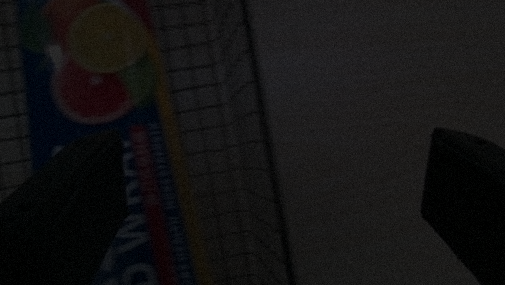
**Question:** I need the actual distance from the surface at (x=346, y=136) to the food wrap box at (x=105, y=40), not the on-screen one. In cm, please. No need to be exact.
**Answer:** 17 cm

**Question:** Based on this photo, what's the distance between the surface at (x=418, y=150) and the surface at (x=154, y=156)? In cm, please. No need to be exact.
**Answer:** 20 cm

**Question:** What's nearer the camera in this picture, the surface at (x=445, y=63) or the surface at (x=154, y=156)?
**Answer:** The surface at (x=154, y=156)

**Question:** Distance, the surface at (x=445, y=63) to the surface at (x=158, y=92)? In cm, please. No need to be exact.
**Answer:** 22 cm

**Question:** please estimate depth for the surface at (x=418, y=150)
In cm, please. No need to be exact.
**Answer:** 27 cm

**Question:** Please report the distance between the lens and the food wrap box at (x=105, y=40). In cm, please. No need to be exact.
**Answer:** 15 cm

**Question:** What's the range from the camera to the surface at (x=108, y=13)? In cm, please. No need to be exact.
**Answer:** 15 cm

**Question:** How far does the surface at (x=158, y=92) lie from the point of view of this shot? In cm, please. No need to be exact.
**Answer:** 14 cm

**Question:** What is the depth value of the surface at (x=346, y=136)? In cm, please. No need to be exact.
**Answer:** 26 cm

